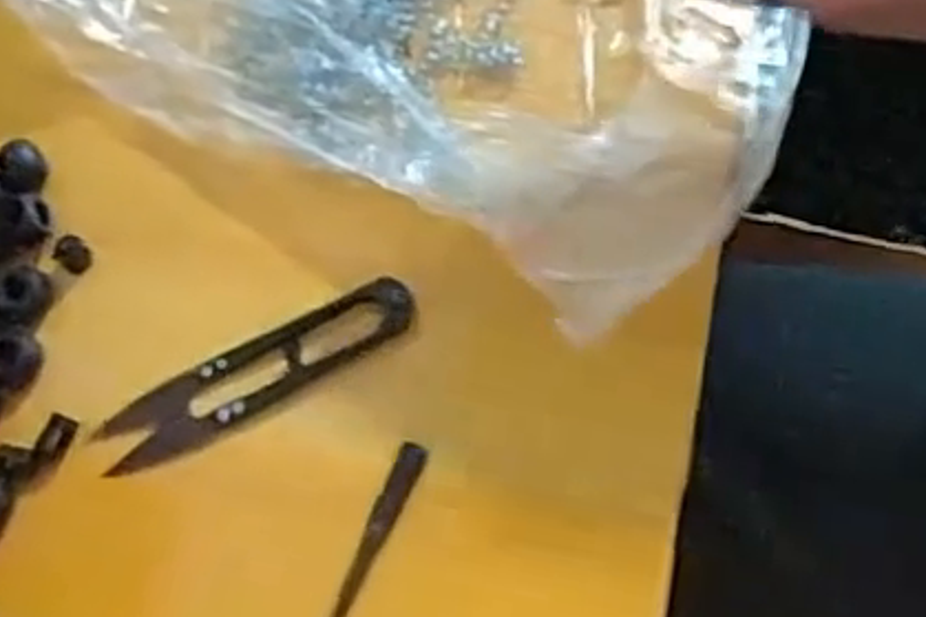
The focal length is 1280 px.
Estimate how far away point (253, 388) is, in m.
0.390
